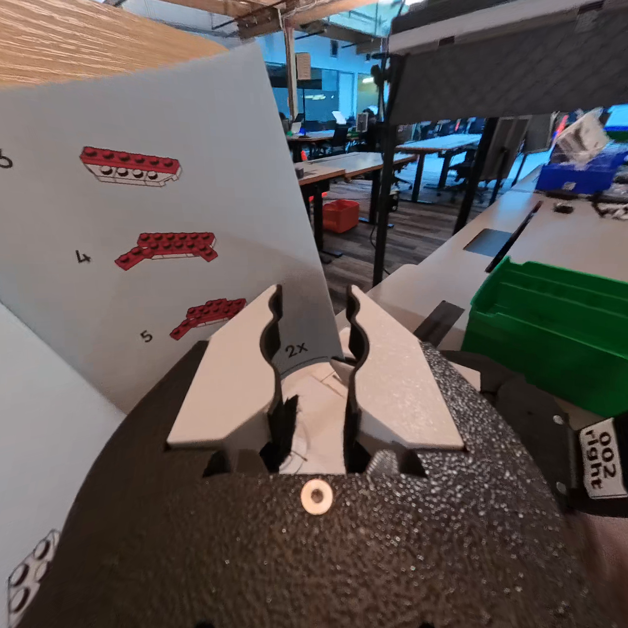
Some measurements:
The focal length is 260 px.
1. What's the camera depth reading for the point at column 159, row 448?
about 6.1 cm
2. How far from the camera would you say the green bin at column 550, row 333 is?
about 33.0 cm
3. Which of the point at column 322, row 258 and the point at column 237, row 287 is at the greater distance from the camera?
the point at column 322, row 258
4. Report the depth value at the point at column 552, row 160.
about 148.7 cm
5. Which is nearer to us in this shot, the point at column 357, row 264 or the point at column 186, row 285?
the point at column 186, row 285
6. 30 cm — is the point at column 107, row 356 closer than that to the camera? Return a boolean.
true
